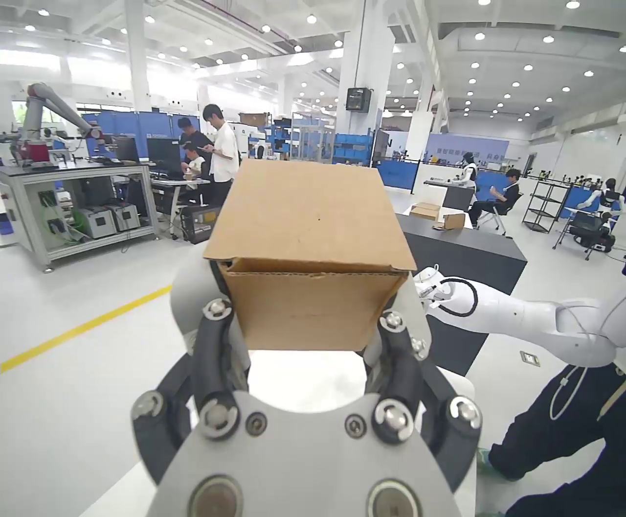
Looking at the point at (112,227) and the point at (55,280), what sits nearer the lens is the point at (55,280).
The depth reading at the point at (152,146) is 2.69 m.
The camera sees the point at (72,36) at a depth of 4.66 m.
